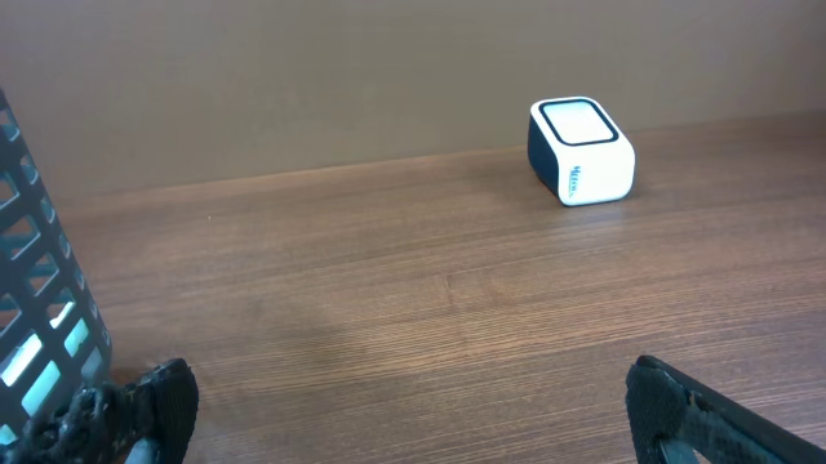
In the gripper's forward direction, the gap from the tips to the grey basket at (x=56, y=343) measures 9.6 centimeters.
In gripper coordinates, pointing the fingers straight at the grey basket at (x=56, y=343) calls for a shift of 18.5 centimeters left and 7.4 centimeters down.
